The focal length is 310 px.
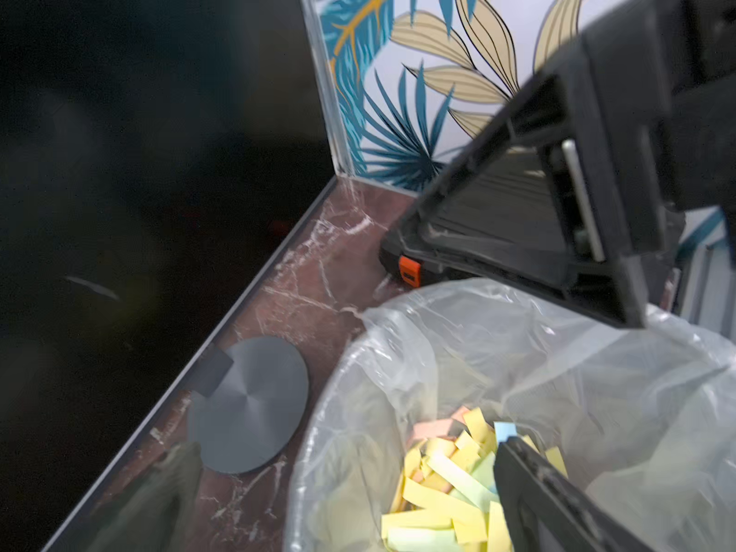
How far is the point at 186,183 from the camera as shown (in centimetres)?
26.3

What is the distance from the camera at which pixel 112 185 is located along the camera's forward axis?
0.211 meters

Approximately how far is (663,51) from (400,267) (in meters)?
0.461

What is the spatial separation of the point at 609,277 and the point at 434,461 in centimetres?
31.8

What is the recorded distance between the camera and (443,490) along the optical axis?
1.063ft

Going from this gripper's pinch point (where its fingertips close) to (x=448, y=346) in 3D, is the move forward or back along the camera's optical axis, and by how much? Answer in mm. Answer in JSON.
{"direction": "forward", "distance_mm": 144}

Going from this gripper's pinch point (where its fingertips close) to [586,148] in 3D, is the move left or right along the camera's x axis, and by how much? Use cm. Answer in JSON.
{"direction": "right", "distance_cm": 5.4}

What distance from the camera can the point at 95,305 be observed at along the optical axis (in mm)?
221

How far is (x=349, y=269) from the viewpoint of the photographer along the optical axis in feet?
2.011

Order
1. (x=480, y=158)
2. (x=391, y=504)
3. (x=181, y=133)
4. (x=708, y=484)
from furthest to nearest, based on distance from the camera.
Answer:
(x=391, y=504) > (x=181, y=133) > (x=708, y=484) > (x=480, y=158)

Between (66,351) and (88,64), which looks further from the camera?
(66,351)

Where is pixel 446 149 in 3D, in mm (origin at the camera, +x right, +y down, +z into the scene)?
(164, -250, 664)

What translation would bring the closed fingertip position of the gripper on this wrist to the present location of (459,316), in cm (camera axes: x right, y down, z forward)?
(7.0, -2.3, 12.7)

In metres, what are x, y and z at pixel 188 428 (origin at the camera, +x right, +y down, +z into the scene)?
(-0.273, 0.216, 0.451)

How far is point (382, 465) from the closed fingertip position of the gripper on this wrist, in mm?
208

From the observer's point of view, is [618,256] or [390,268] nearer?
[618,256]

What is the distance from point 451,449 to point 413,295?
0.220 m

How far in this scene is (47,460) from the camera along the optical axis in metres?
0.218

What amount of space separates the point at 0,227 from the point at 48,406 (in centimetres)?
12.6

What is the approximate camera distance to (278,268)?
64.9cm

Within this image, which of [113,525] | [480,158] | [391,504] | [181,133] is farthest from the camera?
[391,504]

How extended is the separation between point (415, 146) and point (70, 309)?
26.16 inches

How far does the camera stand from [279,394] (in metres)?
0.465

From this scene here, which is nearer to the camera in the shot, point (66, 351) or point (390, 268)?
point (66, 351)

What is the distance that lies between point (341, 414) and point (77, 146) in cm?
23.5

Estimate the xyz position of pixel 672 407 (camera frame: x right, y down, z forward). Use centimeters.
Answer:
(17.0, 6.9, 18.6)

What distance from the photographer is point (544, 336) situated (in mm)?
222
